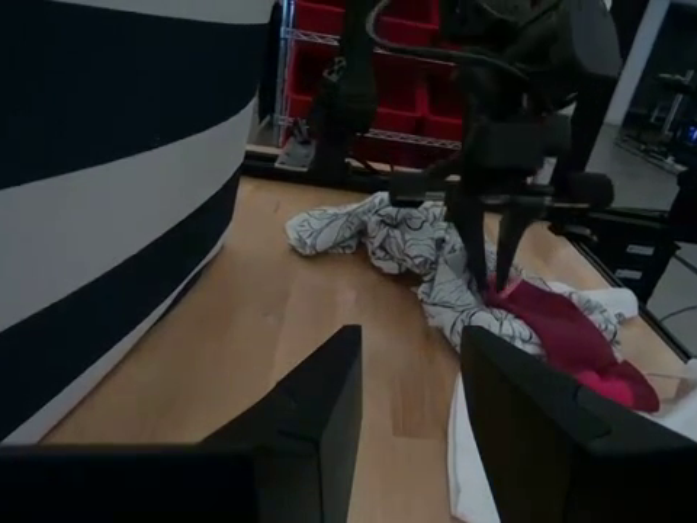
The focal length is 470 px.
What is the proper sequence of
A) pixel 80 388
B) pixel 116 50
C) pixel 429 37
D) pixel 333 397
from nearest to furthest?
pixel 333 397, pixel 116 50, pixel 80 388, pixel 429 37

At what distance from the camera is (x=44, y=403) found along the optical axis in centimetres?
24.7

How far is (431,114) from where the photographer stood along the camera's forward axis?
6.819ft

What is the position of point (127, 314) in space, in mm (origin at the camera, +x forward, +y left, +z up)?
(300, 138, -33)

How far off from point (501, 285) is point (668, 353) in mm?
195

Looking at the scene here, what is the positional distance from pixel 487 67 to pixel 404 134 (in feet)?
5.754

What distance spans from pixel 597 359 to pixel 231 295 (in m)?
0.309

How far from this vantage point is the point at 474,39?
40.4cm

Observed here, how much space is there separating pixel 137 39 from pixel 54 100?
5.3 centimetres

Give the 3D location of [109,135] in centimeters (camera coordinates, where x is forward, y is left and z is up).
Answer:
(21.9, 10.9, 5.7)

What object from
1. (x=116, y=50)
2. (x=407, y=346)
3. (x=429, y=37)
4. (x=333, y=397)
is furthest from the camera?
(x=429, y=37)

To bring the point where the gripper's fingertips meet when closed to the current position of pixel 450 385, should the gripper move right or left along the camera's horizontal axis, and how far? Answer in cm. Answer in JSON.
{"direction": "right", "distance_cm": 6.4}

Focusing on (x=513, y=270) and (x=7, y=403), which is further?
(x=513, y=270)

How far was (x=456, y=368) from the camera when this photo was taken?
380mm

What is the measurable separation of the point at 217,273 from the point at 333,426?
41.2 cm

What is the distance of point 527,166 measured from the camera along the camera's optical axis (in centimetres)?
34.3

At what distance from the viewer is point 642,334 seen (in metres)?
0.465

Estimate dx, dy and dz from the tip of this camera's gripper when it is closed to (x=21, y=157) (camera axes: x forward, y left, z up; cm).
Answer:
(6.9, 13.6, 5.8)

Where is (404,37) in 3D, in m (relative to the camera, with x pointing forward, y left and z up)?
(1.919, -0.231, 0.920)

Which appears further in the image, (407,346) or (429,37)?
(429,37)

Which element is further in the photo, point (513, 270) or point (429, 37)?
point (429, 37)

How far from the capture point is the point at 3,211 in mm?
179

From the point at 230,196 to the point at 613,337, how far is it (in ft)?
1.212

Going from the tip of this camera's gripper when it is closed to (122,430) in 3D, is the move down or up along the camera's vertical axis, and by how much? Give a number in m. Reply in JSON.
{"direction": "down", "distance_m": 0.081}

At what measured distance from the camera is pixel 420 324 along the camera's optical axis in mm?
430

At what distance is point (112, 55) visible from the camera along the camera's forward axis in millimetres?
204

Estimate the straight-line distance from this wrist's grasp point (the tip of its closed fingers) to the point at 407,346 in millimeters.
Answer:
296
